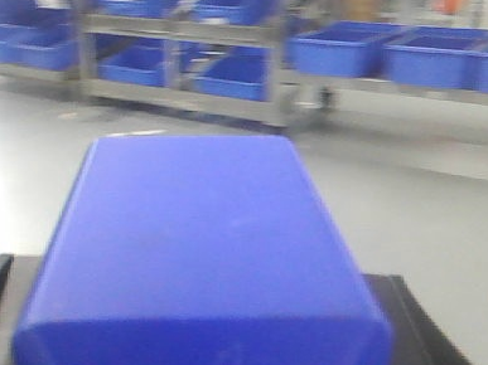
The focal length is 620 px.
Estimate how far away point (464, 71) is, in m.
2.57
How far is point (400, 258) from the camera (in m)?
2.14
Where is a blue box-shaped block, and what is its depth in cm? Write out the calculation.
Position in the image: (175, 346)
Endpoints: (22, 317), (385, 320)
Span in pixels = sqrt((385 - 22)^2 + (320 - 317)^2) = 363 px
Actual span ≈ 4.4 cm
Depth = focal length * actual span / span in pixels = 620 * 4.4 / 363 = 7.5 cm
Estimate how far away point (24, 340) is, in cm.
7.5
